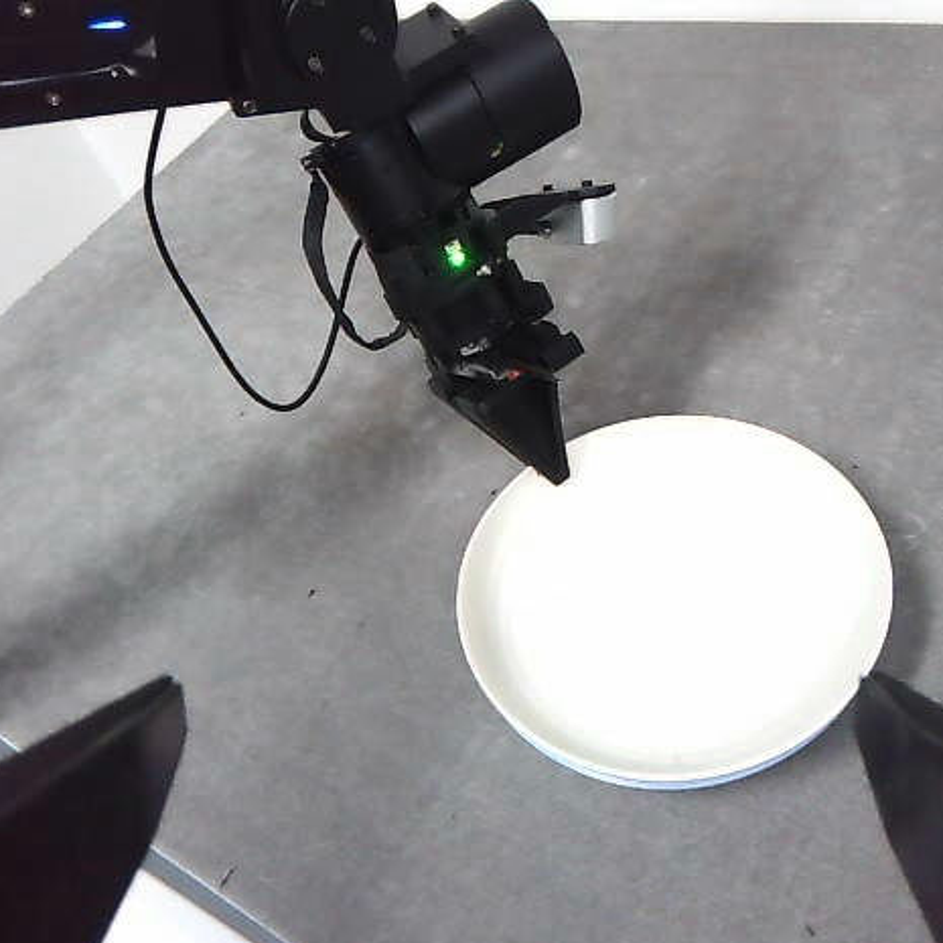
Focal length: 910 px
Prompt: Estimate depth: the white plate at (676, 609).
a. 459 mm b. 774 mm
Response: a.

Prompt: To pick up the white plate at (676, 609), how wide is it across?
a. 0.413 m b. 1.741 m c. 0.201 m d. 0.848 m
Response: c.

